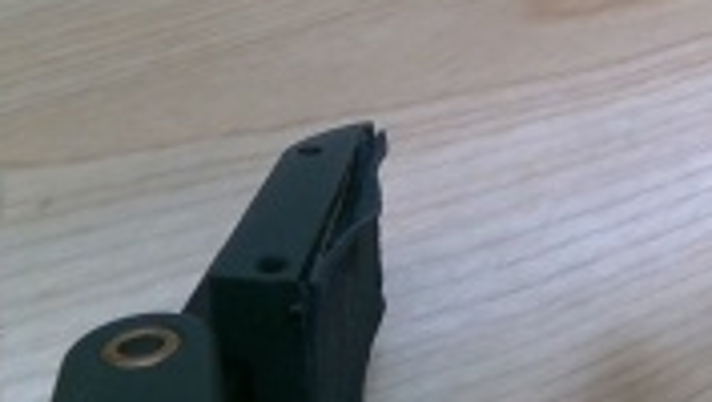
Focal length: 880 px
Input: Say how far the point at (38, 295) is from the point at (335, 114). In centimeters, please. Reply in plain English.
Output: The 3D distance between the point at (38, 295) and the point at (335, 114) comes to 4.7 cm.
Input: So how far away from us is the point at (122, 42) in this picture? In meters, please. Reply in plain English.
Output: The camera sees the point at (122, 42) at a depth of 0.137 m.
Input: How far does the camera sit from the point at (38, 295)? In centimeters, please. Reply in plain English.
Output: Measured from the camera, the point at (38, 295) is 12.3 cm away.
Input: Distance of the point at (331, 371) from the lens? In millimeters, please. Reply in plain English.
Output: The camera sees the point at (331, 371) at a depth of 78 mm.
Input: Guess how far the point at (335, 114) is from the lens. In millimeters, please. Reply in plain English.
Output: The z-distance from the camera to the point at (335, 114) is 133 mm.
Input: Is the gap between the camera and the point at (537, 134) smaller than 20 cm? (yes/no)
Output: yes
